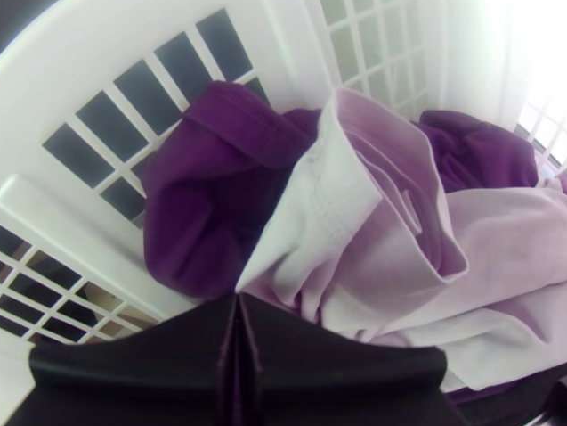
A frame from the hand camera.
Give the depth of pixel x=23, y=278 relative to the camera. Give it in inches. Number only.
5.0
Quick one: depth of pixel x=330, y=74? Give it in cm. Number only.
16.1
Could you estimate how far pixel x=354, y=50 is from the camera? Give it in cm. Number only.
15.9
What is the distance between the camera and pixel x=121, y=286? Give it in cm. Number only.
16.4
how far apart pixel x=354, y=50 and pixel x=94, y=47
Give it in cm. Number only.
13.7
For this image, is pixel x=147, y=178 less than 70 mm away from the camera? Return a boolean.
False
